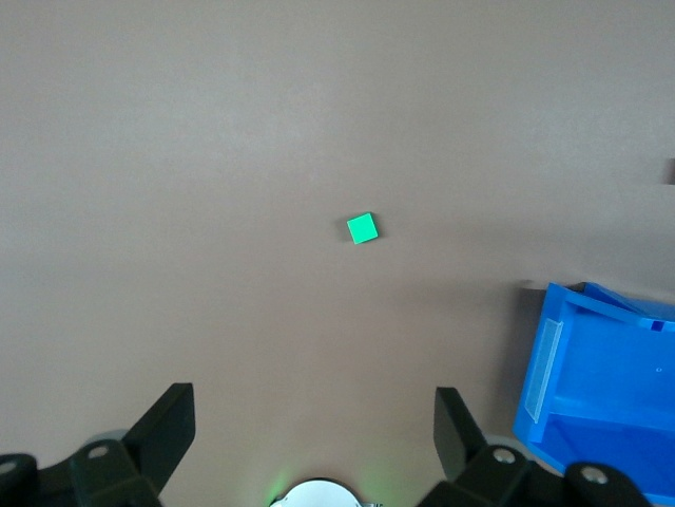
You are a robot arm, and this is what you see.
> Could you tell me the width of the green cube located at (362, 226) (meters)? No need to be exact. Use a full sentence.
For the green cube located at (362, 226), the width is 0.04 m.
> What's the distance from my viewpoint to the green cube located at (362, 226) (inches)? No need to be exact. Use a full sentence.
Measured from the camera, the green cube located at (362, 226) is 23 in away.
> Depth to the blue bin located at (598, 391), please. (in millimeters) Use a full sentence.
In camera coordinates, the blue bin located at (598, 391) has a depth of 636 mm.
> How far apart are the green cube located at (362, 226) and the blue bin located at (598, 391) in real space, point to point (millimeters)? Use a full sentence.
Measured point to point, the green cube located at (362, 226) and the blue bin located at (598, 391) are 455 mm apart.
